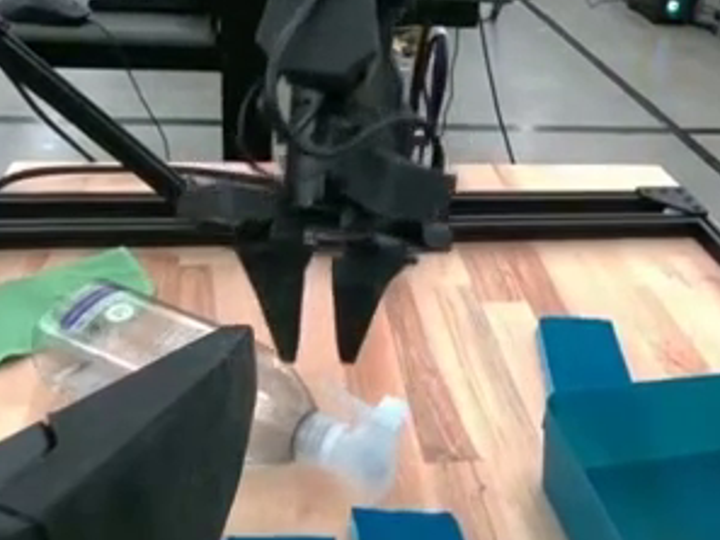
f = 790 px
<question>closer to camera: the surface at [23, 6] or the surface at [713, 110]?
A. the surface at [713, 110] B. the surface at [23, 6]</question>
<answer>B. the surface at [23, 6]</answer>
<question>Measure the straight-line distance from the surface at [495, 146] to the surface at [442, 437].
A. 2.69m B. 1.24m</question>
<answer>A. 2.69m</answer>
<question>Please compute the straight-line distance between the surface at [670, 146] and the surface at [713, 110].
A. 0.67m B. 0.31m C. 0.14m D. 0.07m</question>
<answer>A. 0.67m</answer>
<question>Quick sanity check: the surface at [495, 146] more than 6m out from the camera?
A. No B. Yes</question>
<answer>A. No</answer>
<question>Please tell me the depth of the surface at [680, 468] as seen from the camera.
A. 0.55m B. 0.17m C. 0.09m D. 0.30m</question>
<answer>A. 0.55m</answer>
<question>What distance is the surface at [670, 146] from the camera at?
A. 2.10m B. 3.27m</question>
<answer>B. 3.27m</answer>
